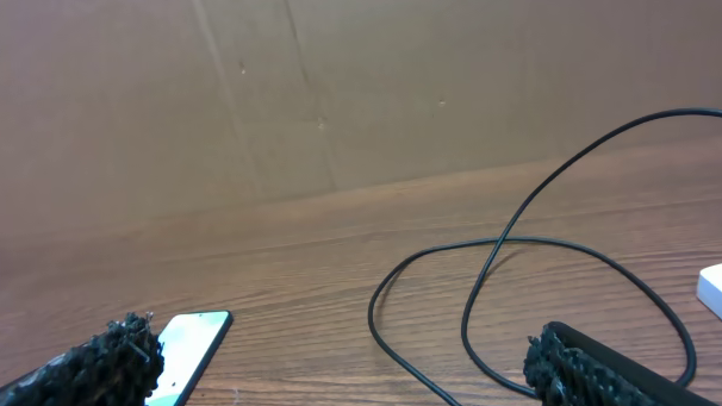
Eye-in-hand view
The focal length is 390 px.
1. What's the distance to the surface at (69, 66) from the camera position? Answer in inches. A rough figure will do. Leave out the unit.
25
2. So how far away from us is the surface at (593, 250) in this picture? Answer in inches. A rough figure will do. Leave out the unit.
15
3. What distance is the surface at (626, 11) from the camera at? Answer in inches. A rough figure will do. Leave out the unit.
19
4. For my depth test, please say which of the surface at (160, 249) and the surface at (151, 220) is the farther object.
surface at (151, 220)
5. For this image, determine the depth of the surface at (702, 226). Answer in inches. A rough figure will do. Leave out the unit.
15
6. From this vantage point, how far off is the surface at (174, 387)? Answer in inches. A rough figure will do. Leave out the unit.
13
